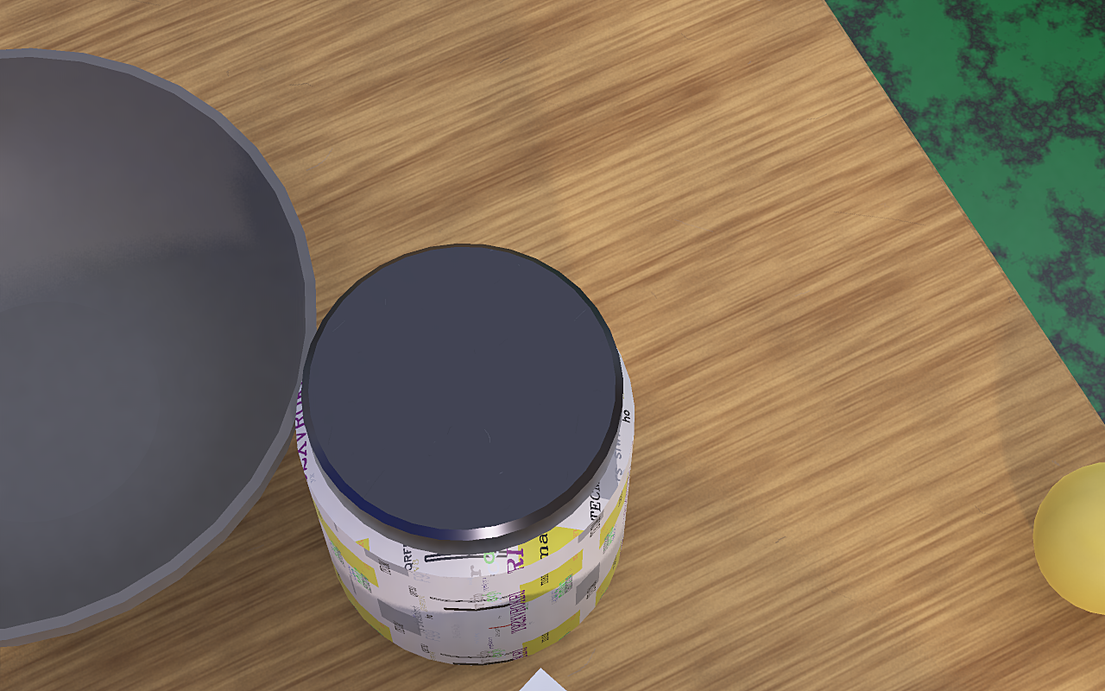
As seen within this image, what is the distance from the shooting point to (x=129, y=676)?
0.577 meters

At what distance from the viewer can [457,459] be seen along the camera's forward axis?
1.603ft

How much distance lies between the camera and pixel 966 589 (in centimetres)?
58.7

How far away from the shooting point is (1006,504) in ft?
1.962

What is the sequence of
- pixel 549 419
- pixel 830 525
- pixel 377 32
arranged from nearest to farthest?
pixel 549 419 → pixel 830 525 → pixel 377 32

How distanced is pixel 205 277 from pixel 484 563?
0.530ft

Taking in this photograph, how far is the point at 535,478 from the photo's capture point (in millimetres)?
487

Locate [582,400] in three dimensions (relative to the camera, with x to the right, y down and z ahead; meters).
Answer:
(0.007, 0.013, 0.495)

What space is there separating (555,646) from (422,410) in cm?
11.6

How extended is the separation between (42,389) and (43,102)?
8.5cm

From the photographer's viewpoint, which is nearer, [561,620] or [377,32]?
[561,620]

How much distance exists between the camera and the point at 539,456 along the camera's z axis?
0.489 meters

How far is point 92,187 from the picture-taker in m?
0.617

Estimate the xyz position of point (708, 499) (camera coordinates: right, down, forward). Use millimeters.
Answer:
(46, 45, 599)

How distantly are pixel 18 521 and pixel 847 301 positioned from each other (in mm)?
257

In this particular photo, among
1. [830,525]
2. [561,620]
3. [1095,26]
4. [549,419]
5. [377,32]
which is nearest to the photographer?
[549,419]

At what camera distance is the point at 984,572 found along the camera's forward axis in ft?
1.934

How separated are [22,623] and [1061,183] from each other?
969 mm

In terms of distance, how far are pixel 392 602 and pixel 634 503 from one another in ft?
0.313

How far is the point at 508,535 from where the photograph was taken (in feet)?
1.591

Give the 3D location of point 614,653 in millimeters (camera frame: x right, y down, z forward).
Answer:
(18, 88, 579)

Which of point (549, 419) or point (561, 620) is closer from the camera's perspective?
point (549, 419)
